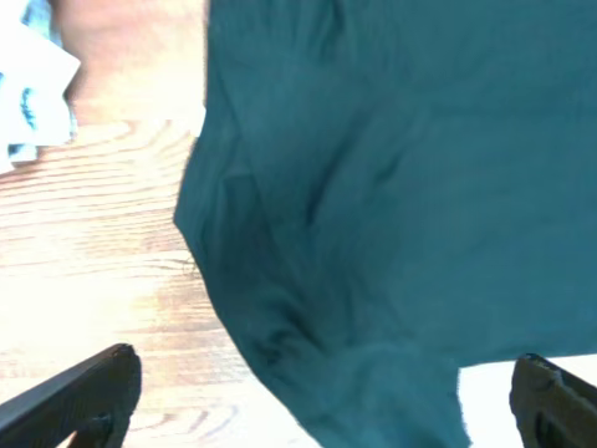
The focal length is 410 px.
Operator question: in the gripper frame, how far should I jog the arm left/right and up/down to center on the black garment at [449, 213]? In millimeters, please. It's 110 mm right and 79 mm down in the gripper's frame.
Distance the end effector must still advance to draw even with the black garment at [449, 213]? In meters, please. The black garment at [449, 213]: 0.262 m.
